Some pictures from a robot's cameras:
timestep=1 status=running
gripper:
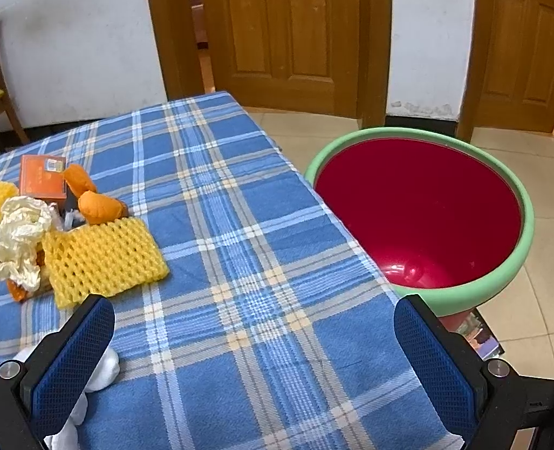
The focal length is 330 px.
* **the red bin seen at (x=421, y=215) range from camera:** 45 cm
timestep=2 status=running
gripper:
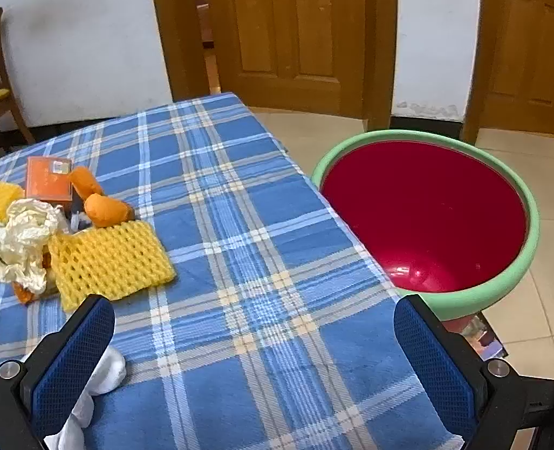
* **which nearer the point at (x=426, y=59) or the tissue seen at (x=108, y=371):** the tissue seen at (x=108, y=371)
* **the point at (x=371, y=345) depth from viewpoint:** 18 cm
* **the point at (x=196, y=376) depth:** 17 cm
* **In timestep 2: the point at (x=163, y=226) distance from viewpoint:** 27 cm
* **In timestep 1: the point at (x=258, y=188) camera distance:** 29 cm
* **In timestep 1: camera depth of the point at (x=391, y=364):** 17 cm
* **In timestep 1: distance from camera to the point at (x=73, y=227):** 25 cm
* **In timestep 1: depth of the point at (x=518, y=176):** 120 cm
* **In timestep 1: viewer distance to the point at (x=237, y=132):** 38 cm
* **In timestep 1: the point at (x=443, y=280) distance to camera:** 48 cm
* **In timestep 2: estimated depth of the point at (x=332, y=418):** 15 cm
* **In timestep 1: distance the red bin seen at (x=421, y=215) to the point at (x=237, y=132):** 28 cm
